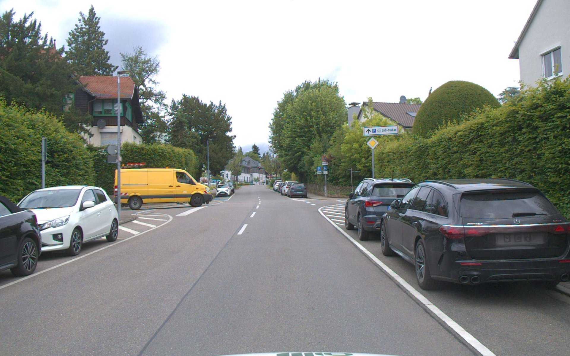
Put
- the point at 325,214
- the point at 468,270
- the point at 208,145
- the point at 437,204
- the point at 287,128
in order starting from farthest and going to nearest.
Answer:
1. the point at 287,128
2. the point at 208,145
3. the point at 325,214
4. the point at 437,204
5. the point at 468,270

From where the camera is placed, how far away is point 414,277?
767 centimetres

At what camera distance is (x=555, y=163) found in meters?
9.36

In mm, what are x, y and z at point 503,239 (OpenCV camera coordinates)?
(2406, 692, 5392)

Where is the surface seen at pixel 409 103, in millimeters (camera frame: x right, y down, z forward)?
(17107, -9763, 68393)

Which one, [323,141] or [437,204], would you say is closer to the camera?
[437,204]

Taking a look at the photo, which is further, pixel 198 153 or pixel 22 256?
pixel 198 153

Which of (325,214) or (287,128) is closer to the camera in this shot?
(325,214)

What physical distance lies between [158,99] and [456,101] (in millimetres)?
55231

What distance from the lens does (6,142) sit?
14.4 m

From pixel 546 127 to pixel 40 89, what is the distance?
31589mm

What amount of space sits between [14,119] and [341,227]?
11.5 metres

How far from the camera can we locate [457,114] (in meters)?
17.5

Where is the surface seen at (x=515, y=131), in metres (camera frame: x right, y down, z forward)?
(5.12, -0.95, 10.87)

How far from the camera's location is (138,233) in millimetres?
14566

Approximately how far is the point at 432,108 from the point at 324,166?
30625 mm

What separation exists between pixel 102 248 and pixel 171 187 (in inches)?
713

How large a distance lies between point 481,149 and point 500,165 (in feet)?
3.70

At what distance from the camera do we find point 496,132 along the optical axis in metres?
11.8

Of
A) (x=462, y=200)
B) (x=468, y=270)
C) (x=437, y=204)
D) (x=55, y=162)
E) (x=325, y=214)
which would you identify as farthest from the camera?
(x=325, y=214)

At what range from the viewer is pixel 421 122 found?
732 inches

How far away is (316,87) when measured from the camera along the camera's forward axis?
6843cm

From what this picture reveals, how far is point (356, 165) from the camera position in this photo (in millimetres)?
45221
